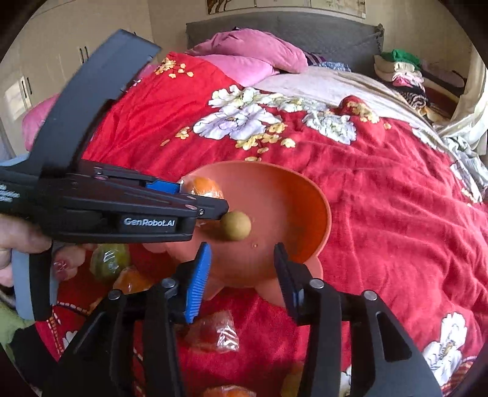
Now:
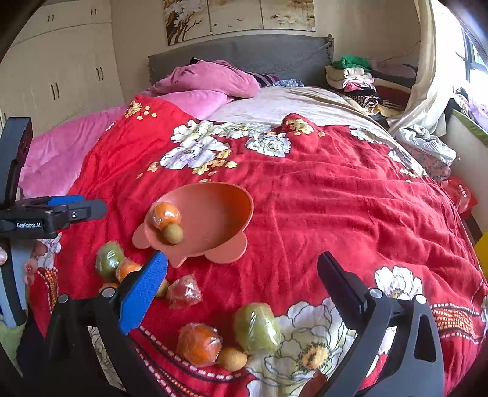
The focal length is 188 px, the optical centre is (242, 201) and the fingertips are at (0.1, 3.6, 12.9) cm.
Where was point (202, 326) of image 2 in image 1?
[237, 389]
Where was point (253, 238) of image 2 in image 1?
[324, 260]
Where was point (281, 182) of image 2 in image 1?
[353, 178]
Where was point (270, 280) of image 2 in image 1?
[341, 328]
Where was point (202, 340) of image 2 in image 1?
out of view
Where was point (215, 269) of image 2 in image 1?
[263, 304]
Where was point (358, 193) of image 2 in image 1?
[434, 213]
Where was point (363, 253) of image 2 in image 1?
[435, 295]
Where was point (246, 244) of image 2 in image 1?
[321, 271]
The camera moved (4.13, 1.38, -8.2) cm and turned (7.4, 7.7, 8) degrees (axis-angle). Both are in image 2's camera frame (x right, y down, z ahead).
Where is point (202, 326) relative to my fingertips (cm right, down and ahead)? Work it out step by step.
Match in image 1: (237, 389)
Lens distortion: too large to triangulate
Depth by eye ≈ 13.7 cm
Right of the camera ≈ -3.5 cm
Down from the camera ≈ 11.1 cm
From the fingertips = (right, down, depth) − fingertips = (-3.5, 11.1, 13.7) − (0.1, 3.6, 12.9) = (-3.6, 7.5, 0.8) cm
Would the fingertips close on that exact spot? no
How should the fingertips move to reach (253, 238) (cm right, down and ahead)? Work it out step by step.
Match in image 1: (324, 260)
Lens distortion: too large to triangulate
Depth by eye ≈ 22.0 cm
Right of the camera = (x − centre x) × depth / focal length = (253 − 242) × 22.0 / 188 = 1.3 cm
Down from the camera = (y − centre y) × depth / focal length = (238 − 201) × 22.0 / 188 = 4.3 cm
From the fingertips = (right, down, depth) − fingertips = (1.3, 4.3, 22.0) − (0.1, 3.6, 12.9) = (1.2, 0.7, 9.1) cm
Would the fingertips close on that exact spot? no
